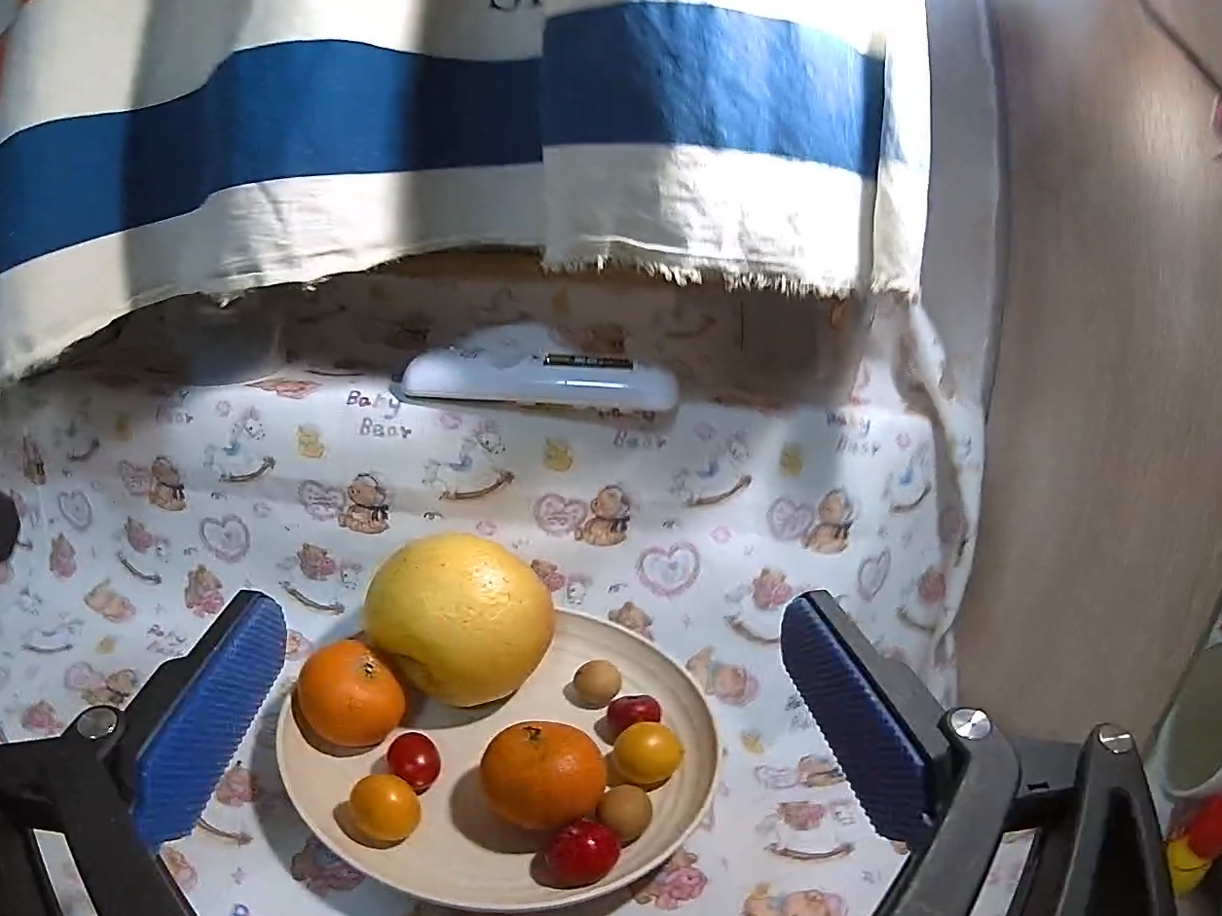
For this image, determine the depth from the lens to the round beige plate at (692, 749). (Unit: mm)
234
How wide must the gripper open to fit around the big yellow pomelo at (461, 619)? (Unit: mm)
84
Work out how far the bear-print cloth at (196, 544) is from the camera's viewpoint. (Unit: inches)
12.8
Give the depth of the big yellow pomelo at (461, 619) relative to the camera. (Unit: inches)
9.4
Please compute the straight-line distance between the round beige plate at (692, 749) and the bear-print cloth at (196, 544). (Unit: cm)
30.4
